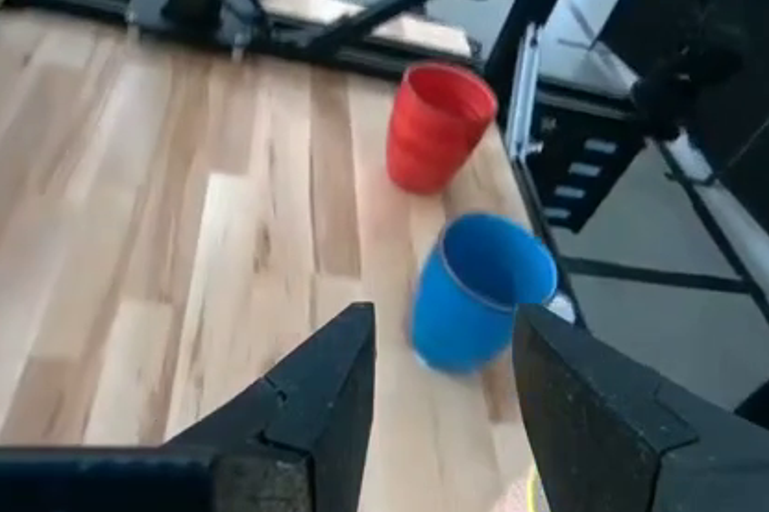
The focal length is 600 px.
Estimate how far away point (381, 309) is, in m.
0.479
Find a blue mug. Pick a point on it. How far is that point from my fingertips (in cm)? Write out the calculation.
Where the fingertips would meet: at (453, 331), depth ≈ 11.0 cm
Blue mug: at (490, 270), depth ≈ 45.1 cm
Forward = object depth - fingertip depth = 45.1 - 11.0 = 34.1 cm
Right of the fingertips ≈ 6.0 cm
Down from the fingertips ≈ 1.4 cm
Distance = √(forward² + right² + down²) = √(34.1² + 6.0² + 1.4²) = 34.7 cm
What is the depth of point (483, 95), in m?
0.554
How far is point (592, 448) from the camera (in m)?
0.075
